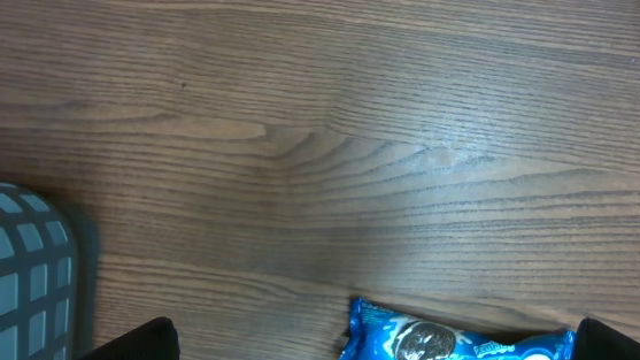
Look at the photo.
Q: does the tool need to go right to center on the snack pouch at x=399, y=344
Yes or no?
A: Yes
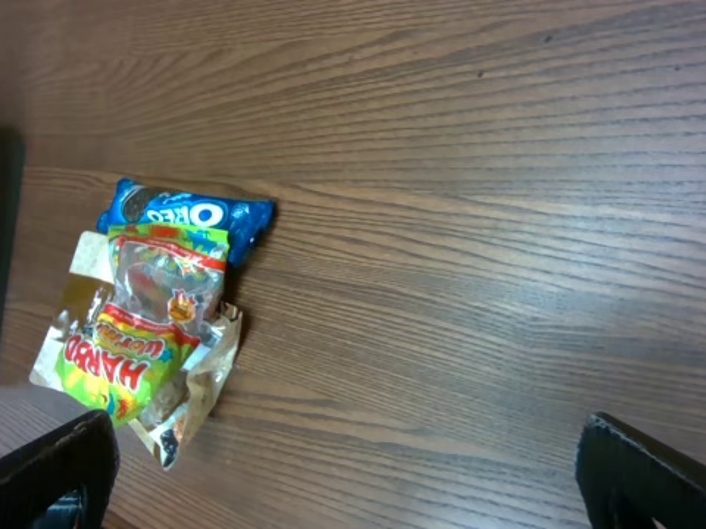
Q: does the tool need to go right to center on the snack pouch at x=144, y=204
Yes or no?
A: No
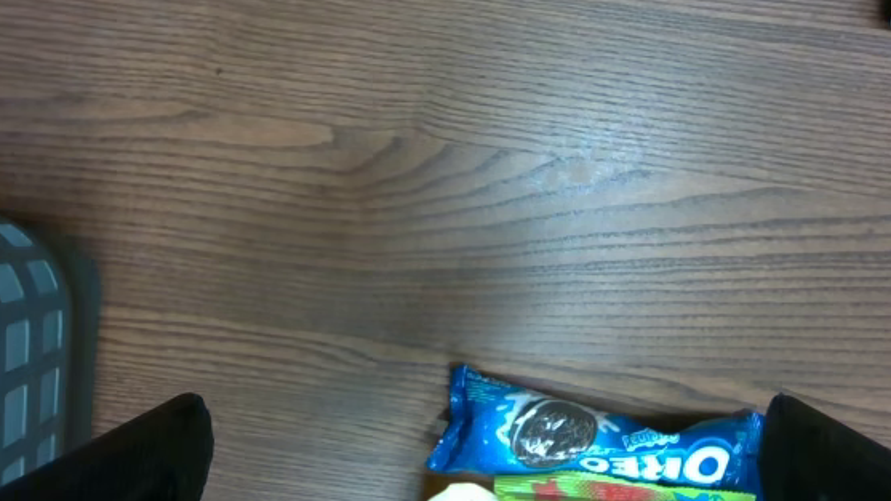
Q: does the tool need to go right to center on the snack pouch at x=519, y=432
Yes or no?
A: Yes
